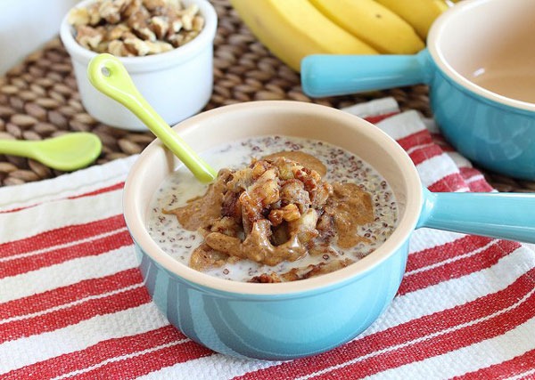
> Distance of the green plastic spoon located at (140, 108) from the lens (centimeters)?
53.2
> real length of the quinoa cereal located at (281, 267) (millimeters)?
109
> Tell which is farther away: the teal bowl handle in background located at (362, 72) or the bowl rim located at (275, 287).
teal bowl handle in background
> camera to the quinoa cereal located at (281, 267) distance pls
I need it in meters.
0.492
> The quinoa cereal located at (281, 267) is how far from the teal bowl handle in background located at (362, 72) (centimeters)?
17.5
